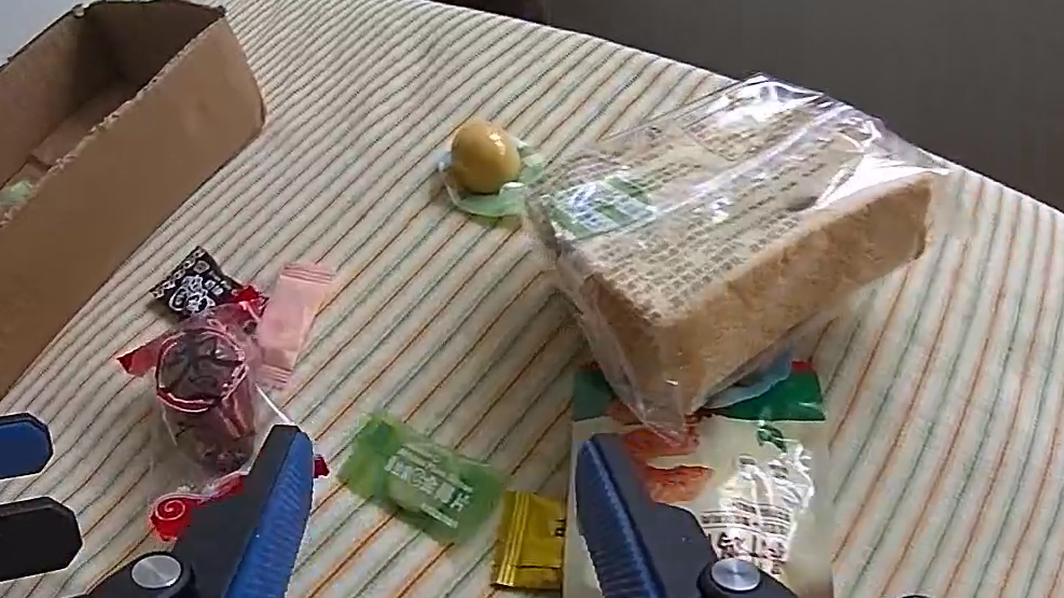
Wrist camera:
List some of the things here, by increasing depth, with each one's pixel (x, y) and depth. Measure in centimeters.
1. packaged bread loaf: [687, 244]; 15.7 cm
2. yellow candy packet: [529, 545]; 16.5 cm
3. green snack packet: [447, 495]; 17.8 cm
4. red wrapped candy: [207, 393]; 18.1 cm
5. pink candy packet: [300, 290]; 23.7 cm
6. black candy wrapper: [197, 284]; 24.4 cm
7. yellow round candy: [484, 158]; 24.5 cm

